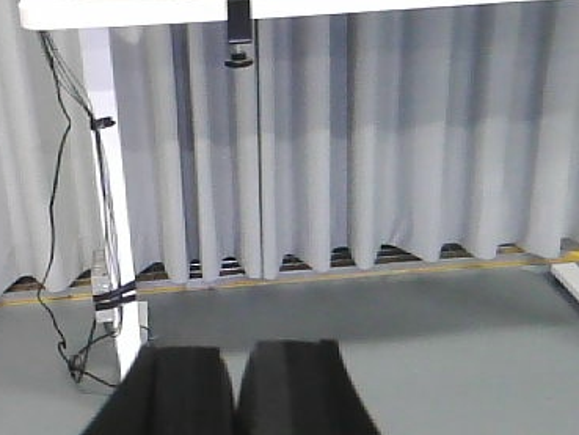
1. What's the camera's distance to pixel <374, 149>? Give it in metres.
1.81m
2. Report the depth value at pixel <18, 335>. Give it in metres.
1.70m
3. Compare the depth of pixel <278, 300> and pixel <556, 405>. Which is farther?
pixel <278, 300>
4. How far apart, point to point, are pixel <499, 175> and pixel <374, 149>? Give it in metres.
0.33m
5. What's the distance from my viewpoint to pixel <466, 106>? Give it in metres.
1.85m
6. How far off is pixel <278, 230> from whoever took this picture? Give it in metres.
1.87m
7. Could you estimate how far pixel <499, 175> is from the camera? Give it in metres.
1.91m
